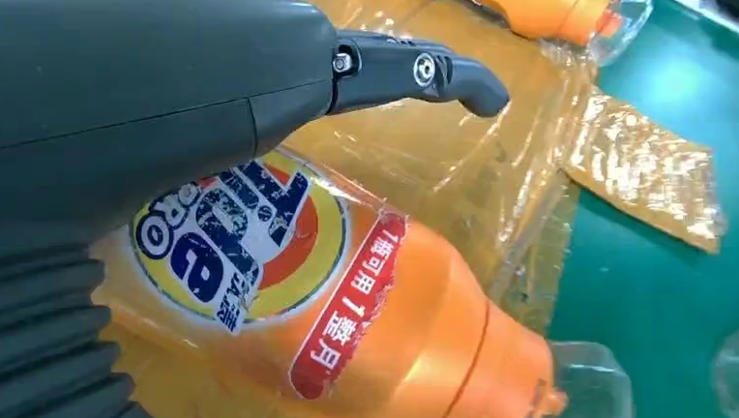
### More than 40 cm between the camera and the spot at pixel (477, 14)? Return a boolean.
False

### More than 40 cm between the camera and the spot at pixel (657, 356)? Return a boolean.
False

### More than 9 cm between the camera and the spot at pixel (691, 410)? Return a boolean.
True

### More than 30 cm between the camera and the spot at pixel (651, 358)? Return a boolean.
False

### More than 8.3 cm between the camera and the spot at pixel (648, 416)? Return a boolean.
True

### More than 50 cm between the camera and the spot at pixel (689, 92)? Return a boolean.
False

